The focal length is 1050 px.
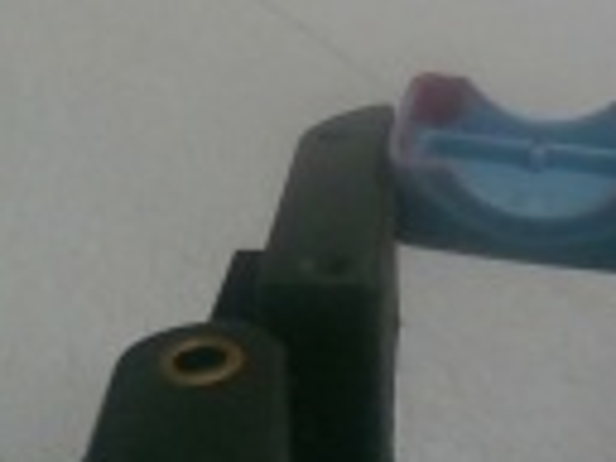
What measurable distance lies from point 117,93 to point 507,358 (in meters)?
0.084

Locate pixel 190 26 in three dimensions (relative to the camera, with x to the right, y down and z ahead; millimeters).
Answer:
(-22, -40, 203)

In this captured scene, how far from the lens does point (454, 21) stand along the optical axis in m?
0.208

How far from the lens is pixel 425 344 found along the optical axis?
0.164 meters

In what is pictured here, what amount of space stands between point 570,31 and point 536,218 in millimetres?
141

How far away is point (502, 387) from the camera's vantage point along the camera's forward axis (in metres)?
0.160

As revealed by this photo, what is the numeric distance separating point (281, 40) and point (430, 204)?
129 mm

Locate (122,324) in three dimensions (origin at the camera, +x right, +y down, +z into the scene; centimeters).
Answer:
(-2.7, 1.4, 16.4)

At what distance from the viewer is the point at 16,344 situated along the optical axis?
16.2 centimetres

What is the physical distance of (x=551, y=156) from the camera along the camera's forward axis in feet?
0.259

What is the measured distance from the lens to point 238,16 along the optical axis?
0.672 ft

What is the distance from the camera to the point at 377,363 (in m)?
0.064

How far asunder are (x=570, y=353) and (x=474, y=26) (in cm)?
7.5

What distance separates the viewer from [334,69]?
19.8cm

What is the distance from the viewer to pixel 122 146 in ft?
0.606

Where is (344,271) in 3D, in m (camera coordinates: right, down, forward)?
(0.002, 0.002, 0.064)
